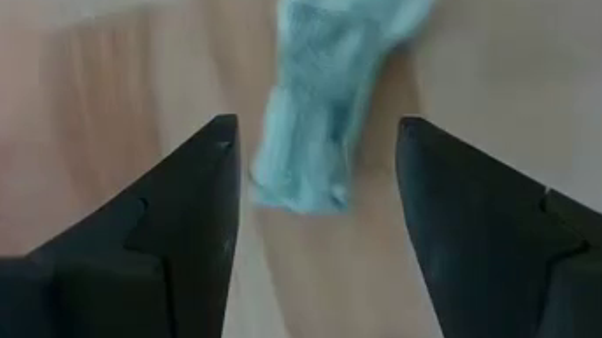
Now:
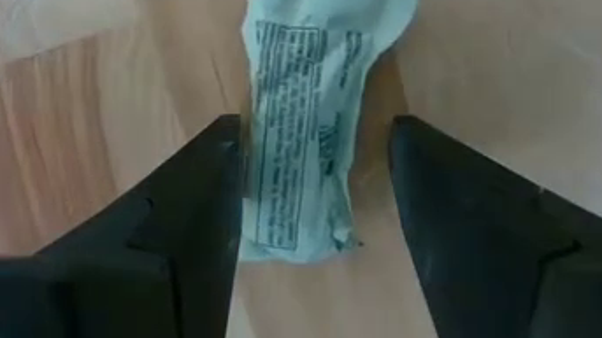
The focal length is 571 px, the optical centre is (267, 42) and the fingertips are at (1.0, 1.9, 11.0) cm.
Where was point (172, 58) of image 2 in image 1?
[215, 27]
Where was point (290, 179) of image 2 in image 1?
[300, 137]
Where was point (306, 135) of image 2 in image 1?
[319, 102]
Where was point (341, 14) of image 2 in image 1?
[363, 3]
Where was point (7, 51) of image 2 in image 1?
[77, 14]
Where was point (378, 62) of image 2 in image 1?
[390, 47]
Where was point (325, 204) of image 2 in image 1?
[329, 164]
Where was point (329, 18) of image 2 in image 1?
[352, 5]
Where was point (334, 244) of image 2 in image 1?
[333, 202]
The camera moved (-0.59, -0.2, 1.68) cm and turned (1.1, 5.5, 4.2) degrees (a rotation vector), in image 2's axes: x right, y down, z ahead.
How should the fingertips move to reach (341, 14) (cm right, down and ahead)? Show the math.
In image 1: (363, 3)
Lens distortion: small
With the camera's turn undone = (363, 3) rotated by (-1.1, -5.5, -4.2) degrees = (305, 10)
Disparity in x = 305 − 341 = -36 px
Pixels from centre = 305 − 267 = 38 px
Depth = (focal length × move right − pixels from centre × move ahead) / disparity = (571 × (-0.59) − 38 × 1.68) / (-36) = (-336.89 − 63.84) / (-36) = -400.73 / (-36) = 11.1 cm
Right of the camera = (x − centre x) × depth / focal length = (341 − 267) × 11.1 / 571 = 1.4 cm
Down from the camera = (y − centre y) × depth / focal length = (14 − 42) × 11.1 / 571 = -0.5 cm
Offset = (right, down, depth) − fingertips = (1.4, -0.5, 11.1) − (1.0, 1.9, 11.0) = (0.4, -2.4, 0.1) cm
Between the fingers? no
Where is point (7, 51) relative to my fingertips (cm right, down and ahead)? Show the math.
In image 1: (77, 14)
Lens distortion: small
With the camera's turn undone = (77, 14) rotated by (-1.1, -5.5, -4.2) degrees = (13, 41)
Disparity in y = 41 − 51 = -10 px
Pixels from centre = 41 − 42 = -1 px
Depth = (focal length × move down − pixels from centre × move ahead) / disparity = (571 × (-0.2) − (-1) × 1.68) / (-10) = (-114.2 − (-1.68)) / (-10) = -112.52 / (-10) = 11.3 cm
Right of the camera = (x − centre x) × depth / focal length = (7 − 267) × 11.3 / 571 = -5.1 cm
Down from the camera = (y − centre y) × depth / focal length = (51 − 42) × 11.3 / 571 = 0.2 cm
Offset = (right, down, depth) − fingertips = (-5.1, 0.2, 11.3) − (1.0, 1.9, 11.0) = (-6.1, -1.7, 0.3) cm
Between the fingers? no
